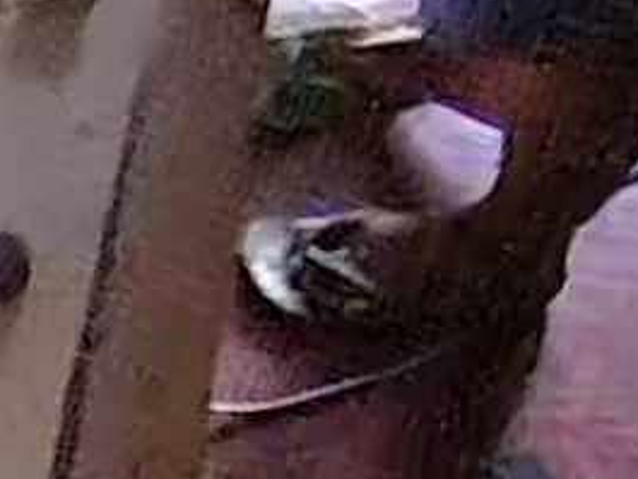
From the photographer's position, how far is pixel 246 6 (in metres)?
0.508

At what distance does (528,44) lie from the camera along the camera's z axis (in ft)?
3.361

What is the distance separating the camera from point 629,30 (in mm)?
1039

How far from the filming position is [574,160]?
114.2 centimetres

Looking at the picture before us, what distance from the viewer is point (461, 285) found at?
1.082 metres

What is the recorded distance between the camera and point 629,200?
1368mm
